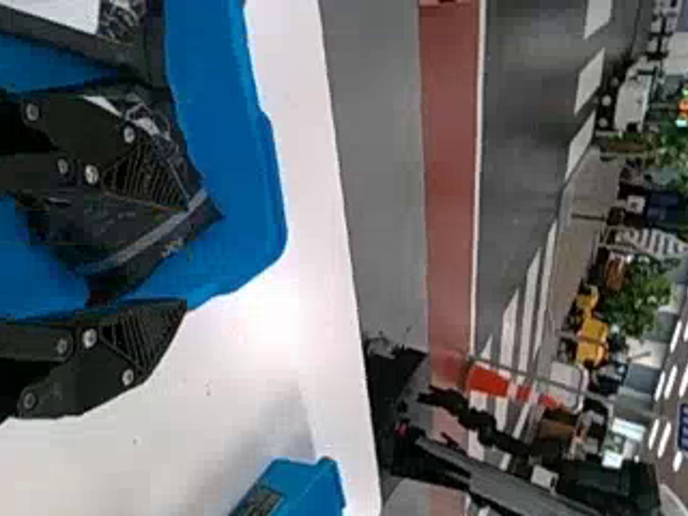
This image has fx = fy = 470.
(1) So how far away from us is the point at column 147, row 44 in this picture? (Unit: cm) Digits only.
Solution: 31
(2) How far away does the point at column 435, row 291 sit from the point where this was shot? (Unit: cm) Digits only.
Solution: 311
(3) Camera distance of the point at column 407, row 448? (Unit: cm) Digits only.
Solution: 209
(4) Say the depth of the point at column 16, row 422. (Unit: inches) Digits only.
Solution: 12
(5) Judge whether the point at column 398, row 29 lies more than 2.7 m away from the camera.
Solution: No.
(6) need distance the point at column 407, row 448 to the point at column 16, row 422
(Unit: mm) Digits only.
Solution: 1989
